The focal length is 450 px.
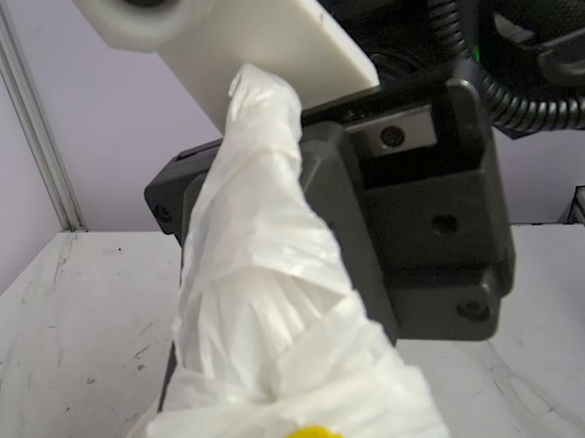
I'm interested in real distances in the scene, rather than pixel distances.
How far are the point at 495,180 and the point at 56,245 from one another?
2.246 feet

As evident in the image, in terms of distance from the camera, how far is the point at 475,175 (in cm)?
13.1

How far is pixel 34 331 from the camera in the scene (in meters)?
0.50

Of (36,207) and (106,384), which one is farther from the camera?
(36,207)

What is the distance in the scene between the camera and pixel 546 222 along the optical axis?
0.69 metres

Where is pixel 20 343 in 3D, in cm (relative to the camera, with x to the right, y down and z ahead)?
(-33.0, 14.2, 48.5)

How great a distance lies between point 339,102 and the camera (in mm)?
135

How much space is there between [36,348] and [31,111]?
14.42 inches

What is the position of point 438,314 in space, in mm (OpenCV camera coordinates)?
(40, 27, 147)

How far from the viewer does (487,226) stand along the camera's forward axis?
5.42 inches

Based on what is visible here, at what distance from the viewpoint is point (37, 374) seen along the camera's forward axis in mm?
443

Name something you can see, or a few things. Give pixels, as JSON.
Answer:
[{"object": "knot", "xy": [252, 265]}]

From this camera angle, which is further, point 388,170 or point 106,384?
point 106,384

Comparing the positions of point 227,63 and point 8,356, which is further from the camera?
point 8,356

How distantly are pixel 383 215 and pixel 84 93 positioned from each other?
0.63m

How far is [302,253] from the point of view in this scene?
100mm

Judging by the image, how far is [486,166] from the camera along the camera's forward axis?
0.13 meters

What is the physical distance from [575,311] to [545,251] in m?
0.09
